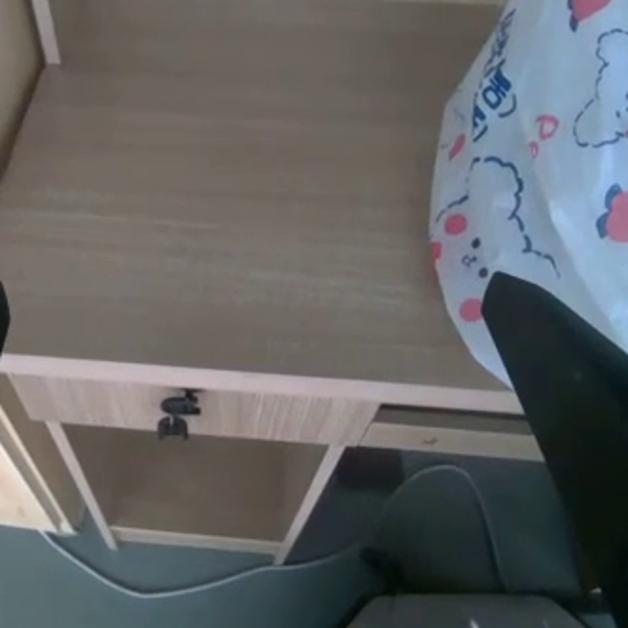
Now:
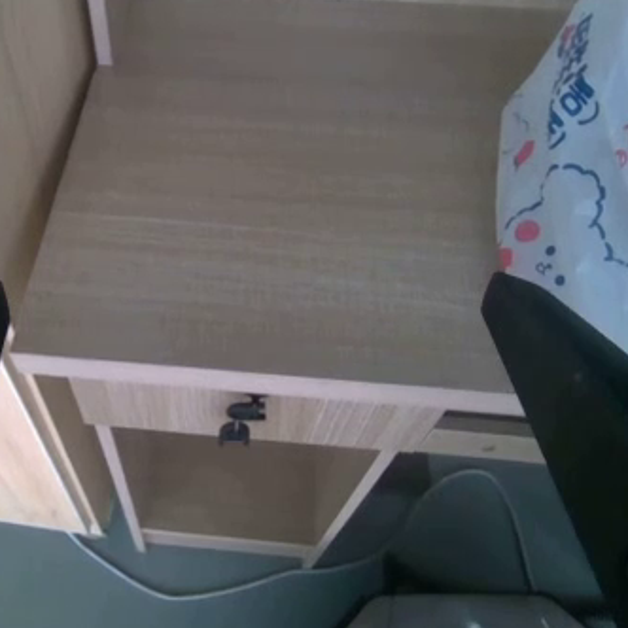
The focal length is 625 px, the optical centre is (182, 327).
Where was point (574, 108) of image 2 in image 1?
[494, 101]
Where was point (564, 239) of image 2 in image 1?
[487, 231]
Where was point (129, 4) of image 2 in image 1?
[81, 3]
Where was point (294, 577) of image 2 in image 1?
[266, 574]
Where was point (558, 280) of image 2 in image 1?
[482, 273]
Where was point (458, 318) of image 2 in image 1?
[389, 311]
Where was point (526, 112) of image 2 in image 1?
[462, 106]
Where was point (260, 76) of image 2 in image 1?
[207, 73]
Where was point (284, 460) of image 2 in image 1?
[253, 457]
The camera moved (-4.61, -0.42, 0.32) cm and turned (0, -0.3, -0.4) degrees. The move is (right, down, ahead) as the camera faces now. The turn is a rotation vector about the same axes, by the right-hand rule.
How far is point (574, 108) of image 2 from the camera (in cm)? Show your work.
In image 1: (494, 101)
Lens distortion: small
Corrected for the turn = (494, 101) rotated by (0, 0.3, 0.4) degrees = (500, 103)
Shift in x = 500 - 574 = -74 px
Pixels from centre = 500 - 182 = 318 px
Depth = (focal length * move right - pixels from centre * move ahead) / shift = (625 * (-4.61) - 318 * 0.32) / (-74) = (-2881.25 - 101.76) / (-74) = -2983.01 / (-74) = 40.3 cm
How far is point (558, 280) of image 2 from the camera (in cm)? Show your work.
In image 1: (482, 273)
Lens distortion: small
Corrected for the turn = (482, 273) rotated by (0, 0.3, 0.4) degrees = (486, 275)
Shift in x = 486 - 558 = -72 px
Pixels from centre = 486 - 182 = 304 px
Depth = (focal length * move right - pixels from centre * move ahead) / shift = (625 * (-4.61) - 304 * 0.32) / (-72) = (-2881.25 - 97.28) / (-72) = -2978.53 / (-72) = 41.4 cm
